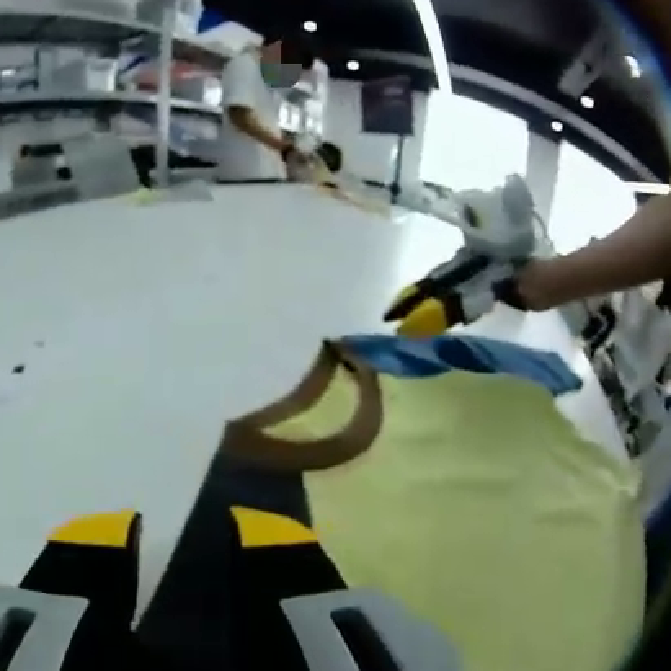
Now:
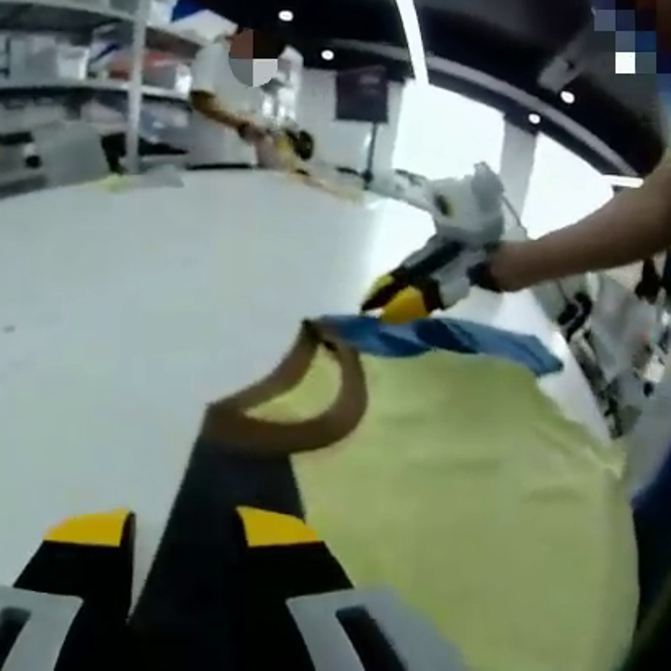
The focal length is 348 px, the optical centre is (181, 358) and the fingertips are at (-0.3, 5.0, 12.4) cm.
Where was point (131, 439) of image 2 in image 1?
[151, 453]
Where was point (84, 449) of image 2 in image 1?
[103, 460]
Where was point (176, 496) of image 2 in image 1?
[190, 508]
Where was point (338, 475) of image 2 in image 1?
[350, 493]
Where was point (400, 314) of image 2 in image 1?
[421, 327]
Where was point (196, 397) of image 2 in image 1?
[217, 414]
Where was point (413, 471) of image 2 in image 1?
[428, 490]
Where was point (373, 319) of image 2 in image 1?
[393, 337]
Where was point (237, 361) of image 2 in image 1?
[259, 377]
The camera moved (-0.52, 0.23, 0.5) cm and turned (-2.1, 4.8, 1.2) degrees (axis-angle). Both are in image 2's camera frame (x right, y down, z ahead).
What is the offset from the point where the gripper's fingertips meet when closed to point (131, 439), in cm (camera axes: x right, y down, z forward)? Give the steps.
In image 1: (151, 453)
Lens distortion: small
Corrected for the turn = (151, 453) rotated by (2.1, -4.8, -1.2) degrees = (124, 441)
Parallax in x = 124 − 131 = -7 px, too small to triangulate
Depth by eye ≈ 17.1 cm
Right of the camera = (x − centre x) × depth ÷ focal length = (131 − 181) × 17.1 ÷ 348 = -2.5 cm
Down from the camera = (y − centre y) × depth ÷ focal length = (439 − 358) × 17.1 ÷ 348 = 4.0 cm
Offset = (right, down, depth) − fingertips = (-2.5, 4.0, 17.1) − (-0.3, 5.0, 12.4) = (-2.2, -1.0, 4.7) cm
Would closing now pinch that exact spot? no
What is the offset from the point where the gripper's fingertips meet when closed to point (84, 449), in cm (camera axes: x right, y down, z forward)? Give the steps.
In image 1: (103, 460)
Lens distortion: small
Corrected for the turn = (103, 460) rotated by (2.1, -4.8, -1.2) degrees = (75, 450)
Parallax in x = 75 − 84 = -9 px, too small to triangulate
Depth by eye ≈ 16.2 cm
Right of the camera ≈ -4.8 cm
Down from the camera ≈ 4.5 cm
Offset = (right, down, depth) − fingertips = (-4.8, 4.5, 16.2) − (-0.3, 5.0, 12.4) = (-4.5, -0.5, 3.8) cm
Would closing now pinch that exact spot? no
